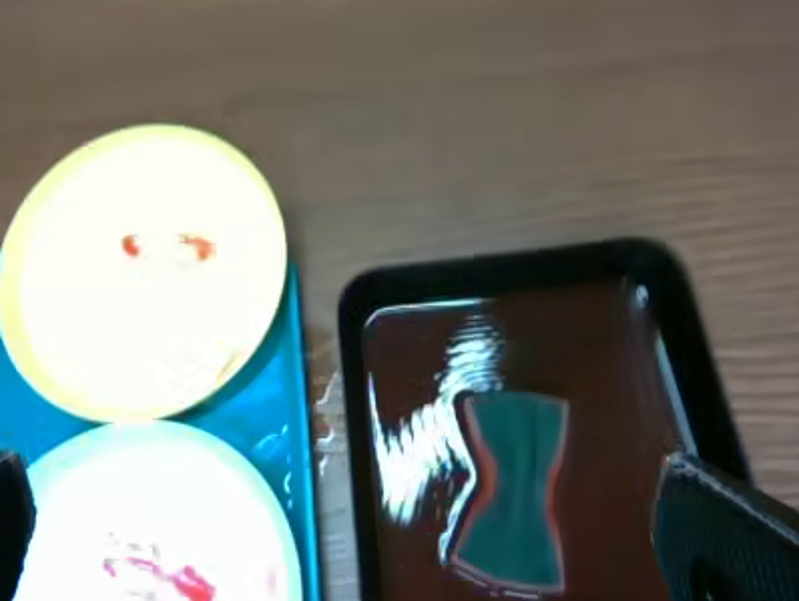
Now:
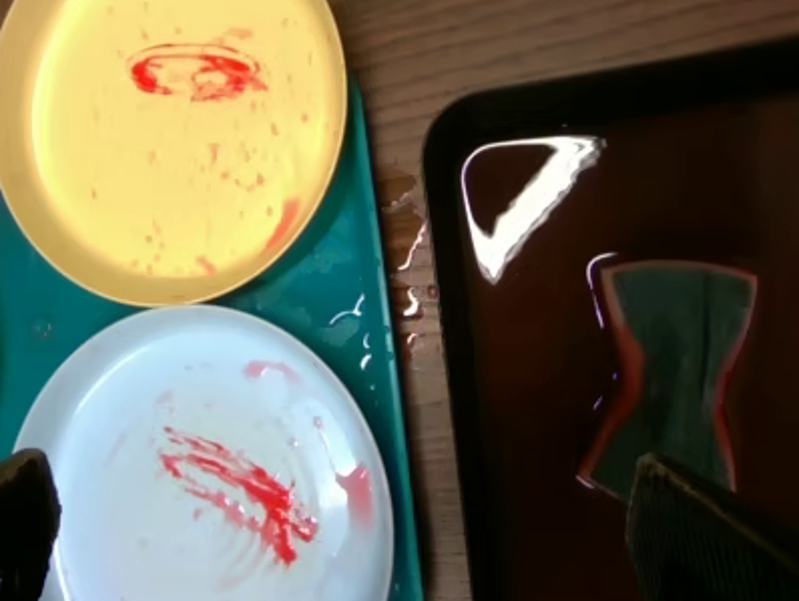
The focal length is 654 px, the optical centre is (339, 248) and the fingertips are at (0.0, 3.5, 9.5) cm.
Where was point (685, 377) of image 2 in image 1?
[520, 474]
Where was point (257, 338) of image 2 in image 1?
[199, 452]
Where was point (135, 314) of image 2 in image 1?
[93, 429]
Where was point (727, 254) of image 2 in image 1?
[547, 387]
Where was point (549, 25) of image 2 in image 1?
[428, 231]
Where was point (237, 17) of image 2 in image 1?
[208, 208]
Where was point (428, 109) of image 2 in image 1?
[343, 281]
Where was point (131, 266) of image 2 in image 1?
[97, 388]
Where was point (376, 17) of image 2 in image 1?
[310, 218]
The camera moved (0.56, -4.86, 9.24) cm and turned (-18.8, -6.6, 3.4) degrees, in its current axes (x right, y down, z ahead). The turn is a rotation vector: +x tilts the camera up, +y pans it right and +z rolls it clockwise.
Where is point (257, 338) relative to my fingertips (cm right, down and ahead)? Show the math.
In image 1: (199, 452)
Lens distortion: small
With the camera's turn undone = (199, 452) rotated by (18.8, 6.6, -3.4) degrees = (287, 235)
Disparity in y = 235 - 338 = -103 px
Pixels from centre = 235 - 248 = -13 px
Depth = (focal length * move down - pixels from centre * move ahead) / disparity = (654 * (-4.86) - (-13) * 9.24) / (-103) = (-3178.44 - (-120.12)) / (-103) = -3058.32 / (-103) = 29.7 cm
Right of the camera = (x - centre x) * depth / focal length = (257 - 339) * 29.7 / 654 = -3.7 cm
Down from the camera = (y - centre y) * depth / focal length = (338 - 248) * 29.7 / 654 = 4.1 cm
Offset = (right, down, depth) - fingertips = (-3.7, 4.1, 29.7) - (0.0, 3.5, 9.5) = (-3.7, 0.6, 20.2) cm
Between the fingers? no
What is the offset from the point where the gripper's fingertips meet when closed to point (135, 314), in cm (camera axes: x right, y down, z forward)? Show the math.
In image 1: (93, 429)
Lens distortion: small
With the camera's turn undone = (93, 429) rotated by (18.8, 6.6, -3.4) degrees = (188, 219)
Disparity in y = 219 - 314 = -95 px
Pixels from centre = 219 - 248 = -29 px
Depth = (focal length * move down - pixels from centre * move ahead) / disparity = (654 * (-4.86) - (-29) * 9.24) / (-95) = (-3178.44 - (-267.96)) / (-95) = -2910.48 / (-95) = 30.6 cm
Right of the camera = (x - centre x) * depth / focal length = (135 - 339) * 30.6 / 654 = -9.5 cm
Down from the camera = (y - centre y) * depth / focal length = (314 - 248) * 30.6 / 654 = 3.1 cm
Offset = (right, down, depth) - fingertips = (-9.5, 3.1, 30.6) - (0.0, 3.5, 9.5) = (-9.5, -0.4, 21.1) cm
Between the fingers? no
